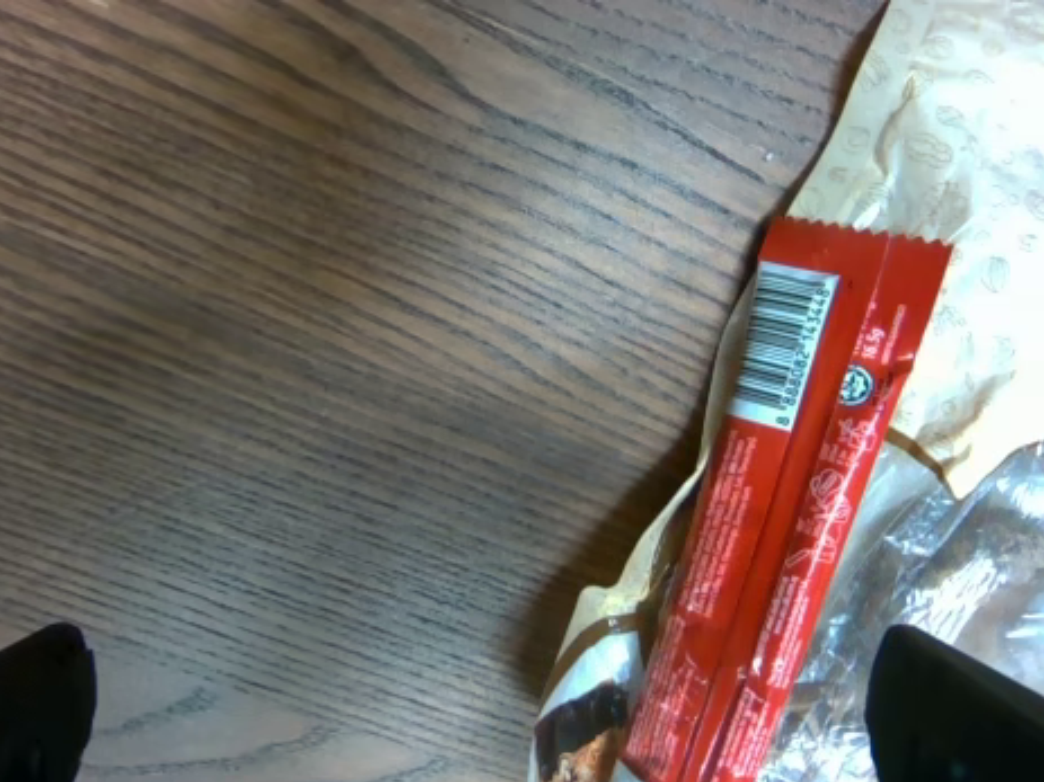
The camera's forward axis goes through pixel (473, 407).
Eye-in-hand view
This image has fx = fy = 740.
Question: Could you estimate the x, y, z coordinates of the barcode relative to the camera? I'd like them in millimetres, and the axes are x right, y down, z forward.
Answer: (65, -24, 148)

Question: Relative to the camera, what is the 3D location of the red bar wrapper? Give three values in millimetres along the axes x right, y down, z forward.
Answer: (74, -24, 144)

